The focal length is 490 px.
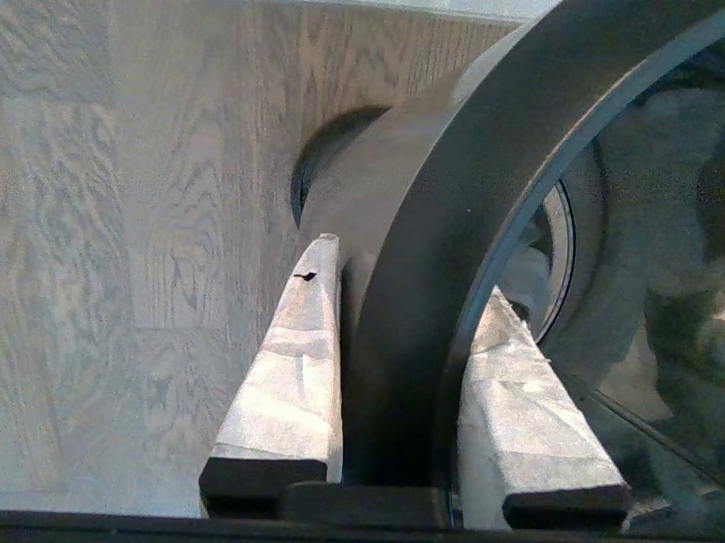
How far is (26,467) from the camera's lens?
0.763m

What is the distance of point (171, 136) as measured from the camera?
62.9 centimetres

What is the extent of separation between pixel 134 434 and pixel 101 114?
0.491 meters

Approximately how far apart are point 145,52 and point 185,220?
8.44 inches

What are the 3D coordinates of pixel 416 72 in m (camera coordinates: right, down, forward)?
(0.069, -0.263, 0.653)

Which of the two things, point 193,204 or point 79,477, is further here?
point 79,477

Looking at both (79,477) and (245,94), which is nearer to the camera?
(245,94)

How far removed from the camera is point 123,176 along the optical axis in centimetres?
63.4

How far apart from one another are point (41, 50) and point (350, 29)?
1.236 feet

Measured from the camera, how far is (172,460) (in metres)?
0.793

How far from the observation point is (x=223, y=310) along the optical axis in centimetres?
71.8

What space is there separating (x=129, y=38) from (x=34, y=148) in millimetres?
186

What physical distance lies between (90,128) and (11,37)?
12.7cm

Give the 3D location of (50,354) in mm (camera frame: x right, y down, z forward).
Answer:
(-463, 123, 699)

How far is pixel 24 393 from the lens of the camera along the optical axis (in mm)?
717

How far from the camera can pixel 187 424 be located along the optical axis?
773 millimetres

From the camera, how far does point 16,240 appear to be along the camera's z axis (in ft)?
2.093

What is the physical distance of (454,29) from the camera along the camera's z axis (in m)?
0.642

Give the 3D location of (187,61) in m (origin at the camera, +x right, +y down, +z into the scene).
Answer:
(-0.220, -0.263, 0.605)

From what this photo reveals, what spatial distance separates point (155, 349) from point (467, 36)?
0.621 m

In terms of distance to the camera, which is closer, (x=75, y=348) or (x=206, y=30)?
(x=206, y=30)
